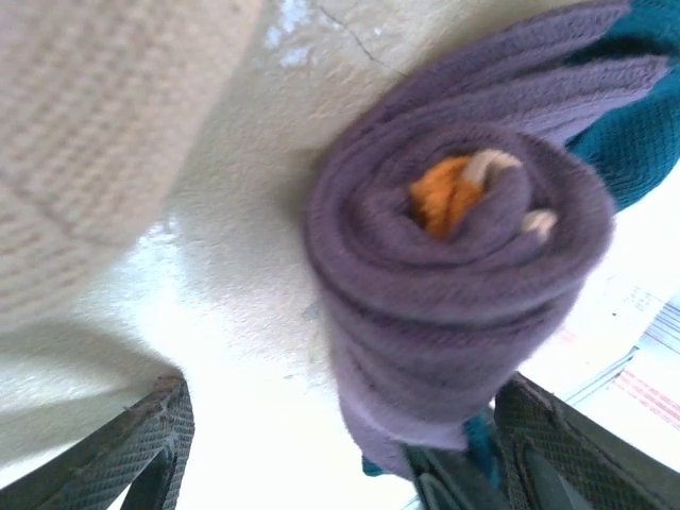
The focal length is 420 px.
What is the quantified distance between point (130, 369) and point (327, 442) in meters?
0.09

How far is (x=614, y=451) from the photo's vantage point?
0.06 meters

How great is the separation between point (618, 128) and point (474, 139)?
57 mm

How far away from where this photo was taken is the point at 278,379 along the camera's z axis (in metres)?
0.12

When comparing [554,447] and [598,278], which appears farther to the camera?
[598,278]

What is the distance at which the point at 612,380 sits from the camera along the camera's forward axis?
55.4cm

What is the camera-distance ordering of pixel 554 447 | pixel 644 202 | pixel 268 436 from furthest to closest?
pixel 644 202 → pixel 268 436 → pixel 554 447

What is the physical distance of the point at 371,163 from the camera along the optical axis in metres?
0.08

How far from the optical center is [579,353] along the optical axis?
33.7cm

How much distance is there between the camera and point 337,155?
83 mm

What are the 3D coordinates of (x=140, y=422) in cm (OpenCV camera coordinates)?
(-3.5, 3.0, 7.3)

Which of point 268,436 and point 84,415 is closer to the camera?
point 84,415

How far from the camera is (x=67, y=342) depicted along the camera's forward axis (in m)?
0.07

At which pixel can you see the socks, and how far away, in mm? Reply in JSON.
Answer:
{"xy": [457, 276], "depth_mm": 67}

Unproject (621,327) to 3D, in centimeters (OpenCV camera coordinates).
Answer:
(27.0, 7.1, 38.8)

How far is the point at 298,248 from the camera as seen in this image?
0.307ft

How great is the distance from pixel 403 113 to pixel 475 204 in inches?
1.10

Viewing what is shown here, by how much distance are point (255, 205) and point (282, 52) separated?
2.8 cm
